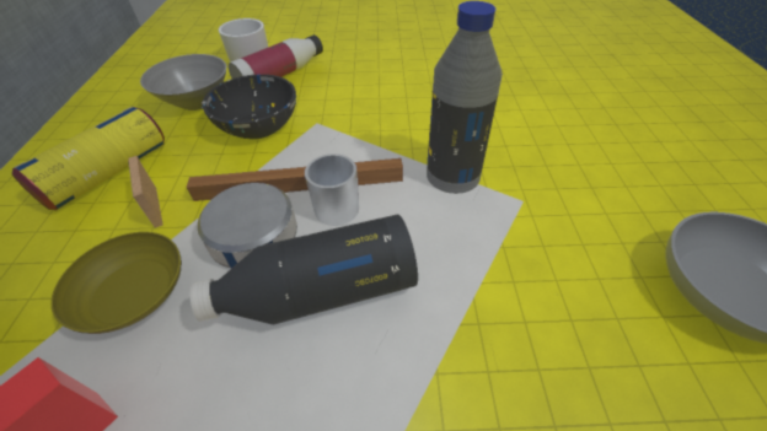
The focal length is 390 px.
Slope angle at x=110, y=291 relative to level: 0°
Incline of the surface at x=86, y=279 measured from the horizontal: 44°
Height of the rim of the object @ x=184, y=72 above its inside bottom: 4 cm
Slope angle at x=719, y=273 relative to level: 0°
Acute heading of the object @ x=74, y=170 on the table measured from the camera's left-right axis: 57°
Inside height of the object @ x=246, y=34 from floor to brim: 5 cm
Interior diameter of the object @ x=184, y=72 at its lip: 10 cm
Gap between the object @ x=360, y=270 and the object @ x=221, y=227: 1 cm
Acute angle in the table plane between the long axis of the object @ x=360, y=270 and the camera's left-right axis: 16°
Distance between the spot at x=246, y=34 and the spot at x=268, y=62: 6 cm
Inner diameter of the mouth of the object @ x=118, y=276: 9 cm
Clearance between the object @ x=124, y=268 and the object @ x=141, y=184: 3 cm
